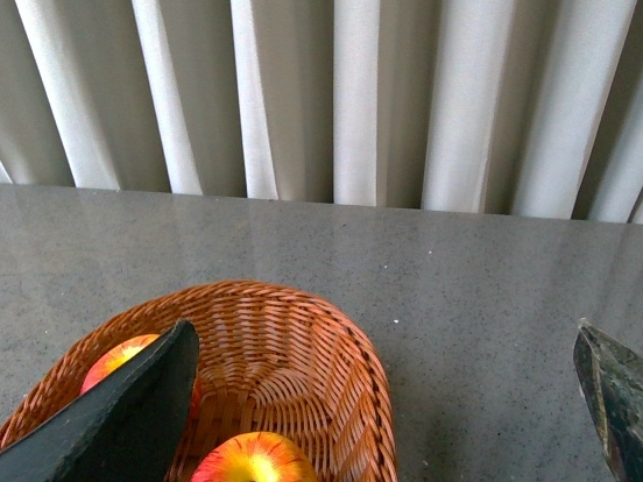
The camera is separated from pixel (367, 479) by 25.9 cm.
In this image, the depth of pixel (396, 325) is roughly 46.1 cm.
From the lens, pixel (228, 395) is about 36.9 cm away.
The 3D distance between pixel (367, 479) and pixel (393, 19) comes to 48.8 cm.
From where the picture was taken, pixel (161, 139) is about 71.0 cm away.
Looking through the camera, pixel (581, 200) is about 64.7 cm away.
